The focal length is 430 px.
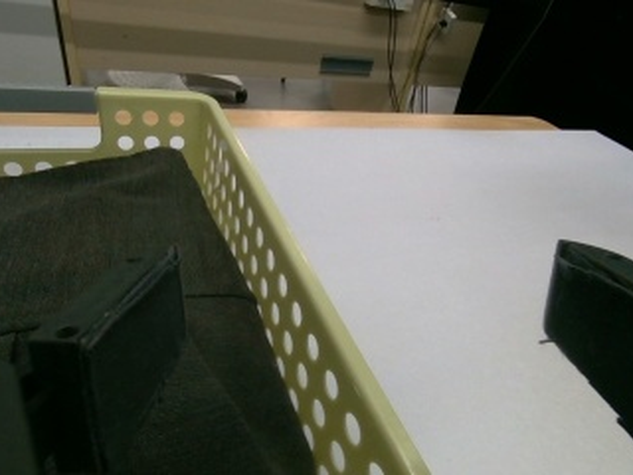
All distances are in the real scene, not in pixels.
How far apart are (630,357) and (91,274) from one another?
0.165 m

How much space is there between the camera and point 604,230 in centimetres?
39.6

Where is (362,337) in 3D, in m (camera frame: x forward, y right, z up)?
(0.243, 0.026, -0.056)

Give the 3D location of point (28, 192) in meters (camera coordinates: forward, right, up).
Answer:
(0.208, -0.140, 0.022)

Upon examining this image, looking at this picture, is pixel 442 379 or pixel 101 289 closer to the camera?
pixel 101 289

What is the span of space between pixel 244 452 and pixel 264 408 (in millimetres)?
33

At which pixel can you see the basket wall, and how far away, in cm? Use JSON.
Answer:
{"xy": [285, 287], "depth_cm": 16.6}

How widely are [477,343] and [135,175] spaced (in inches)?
8.44

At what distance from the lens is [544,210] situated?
0.409 m

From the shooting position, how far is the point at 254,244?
0.195m

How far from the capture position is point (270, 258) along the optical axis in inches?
7.05

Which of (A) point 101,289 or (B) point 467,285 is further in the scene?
(B) point 467,285

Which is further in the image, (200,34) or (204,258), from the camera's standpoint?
(200,34)

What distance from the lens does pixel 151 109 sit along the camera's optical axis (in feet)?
0.843

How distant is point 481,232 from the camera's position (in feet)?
1.169

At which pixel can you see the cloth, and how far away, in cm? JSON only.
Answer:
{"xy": [18, 228], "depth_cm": 17.1}

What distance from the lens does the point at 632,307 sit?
7.1 centimetres

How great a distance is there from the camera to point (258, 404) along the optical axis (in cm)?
14.3

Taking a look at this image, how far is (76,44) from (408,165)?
120.7 centimetres
